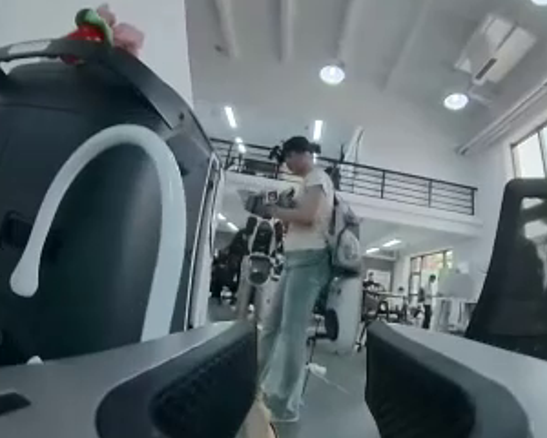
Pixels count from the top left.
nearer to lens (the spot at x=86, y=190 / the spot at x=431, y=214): spot at x=86, y=190
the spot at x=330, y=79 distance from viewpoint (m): 5.3
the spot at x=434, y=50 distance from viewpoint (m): 4.6
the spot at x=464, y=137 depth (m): 6.0
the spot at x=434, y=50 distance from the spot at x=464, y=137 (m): 2.6
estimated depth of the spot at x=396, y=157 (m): 6.2
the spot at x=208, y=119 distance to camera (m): 7.6
